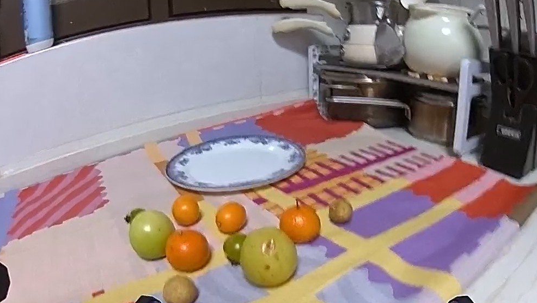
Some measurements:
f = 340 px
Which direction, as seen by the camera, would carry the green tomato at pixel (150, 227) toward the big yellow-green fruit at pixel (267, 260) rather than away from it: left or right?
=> right
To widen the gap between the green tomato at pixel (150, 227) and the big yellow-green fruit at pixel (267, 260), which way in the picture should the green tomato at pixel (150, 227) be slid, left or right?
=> left
